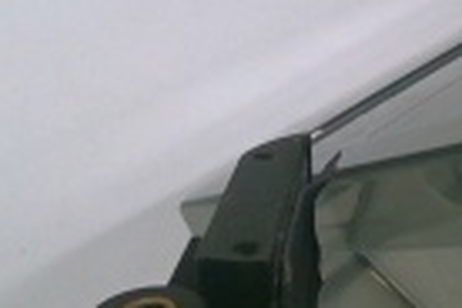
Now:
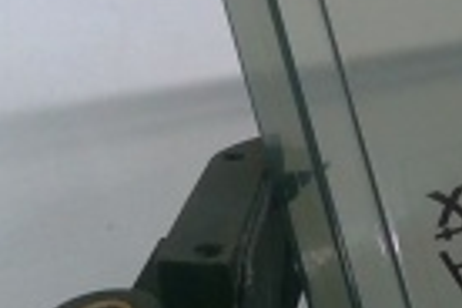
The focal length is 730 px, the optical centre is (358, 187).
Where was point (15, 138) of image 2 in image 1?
out of view
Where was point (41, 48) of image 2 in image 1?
out of view
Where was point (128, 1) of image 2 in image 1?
out of view
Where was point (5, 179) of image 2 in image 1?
out of view
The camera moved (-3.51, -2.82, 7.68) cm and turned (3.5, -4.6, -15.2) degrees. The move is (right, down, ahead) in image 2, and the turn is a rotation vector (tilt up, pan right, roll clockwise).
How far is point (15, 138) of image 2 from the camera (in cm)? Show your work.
Same point in image 1: out of view, so can't triangulate
Depth ≈ 14.2 cm
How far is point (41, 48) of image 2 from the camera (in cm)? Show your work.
Same point in image 1: out of view, so can't triangulate
Depth ≈ 15.9 cm
